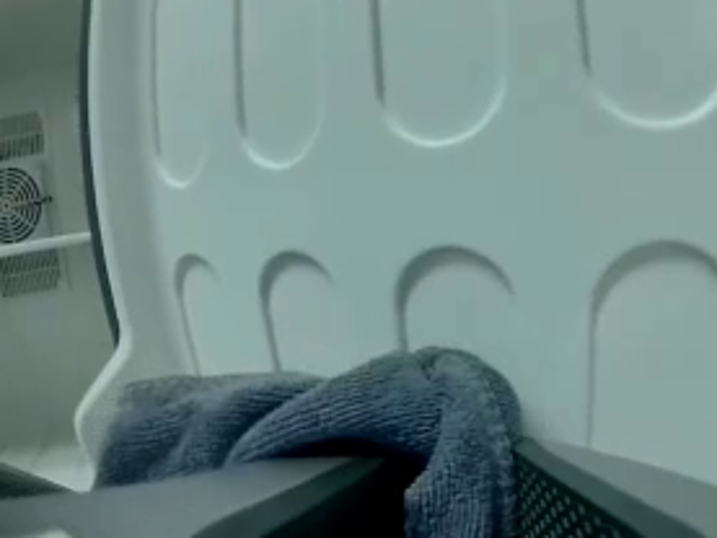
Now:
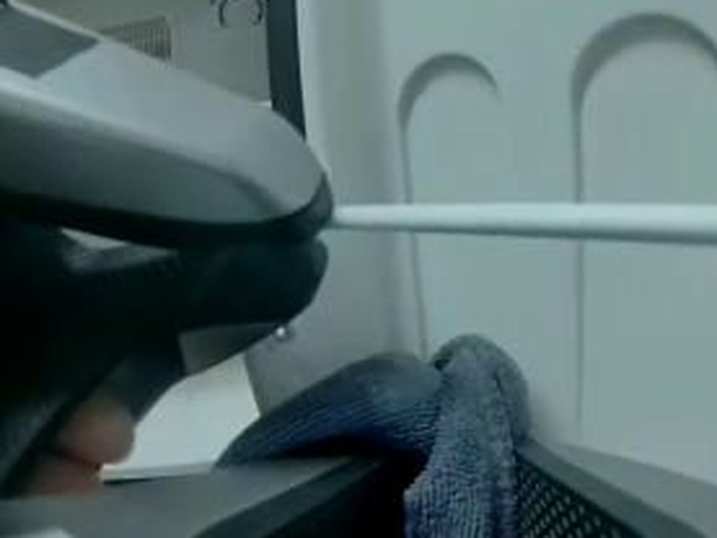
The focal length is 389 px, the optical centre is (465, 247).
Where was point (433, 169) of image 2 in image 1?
[198, 330]
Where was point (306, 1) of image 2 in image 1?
[102, 210]
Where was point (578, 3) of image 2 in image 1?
[254, 237]
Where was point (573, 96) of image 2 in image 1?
[259, 300]
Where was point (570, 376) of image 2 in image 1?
hidden
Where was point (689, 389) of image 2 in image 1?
hidden
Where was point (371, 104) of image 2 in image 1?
[155, 282]
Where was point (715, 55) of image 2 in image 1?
[329, 284]
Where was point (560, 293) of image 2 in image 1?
hidden
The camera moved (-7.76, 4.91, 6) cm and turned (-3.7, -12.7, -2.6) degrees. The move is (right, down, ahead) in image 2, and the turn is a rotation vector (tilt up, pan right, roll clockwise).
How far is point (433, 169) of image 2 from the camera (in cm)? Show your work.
Match in image 1: (198, 330)
Lens distortion: too large to triangulate
Depth by eye: about 12.7 cm
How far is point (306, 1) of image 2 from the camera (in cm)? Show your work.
Match in image 1: (102, 210)
Lens distortion: too large to triangulate
Depth by eye: about 11.3 cm
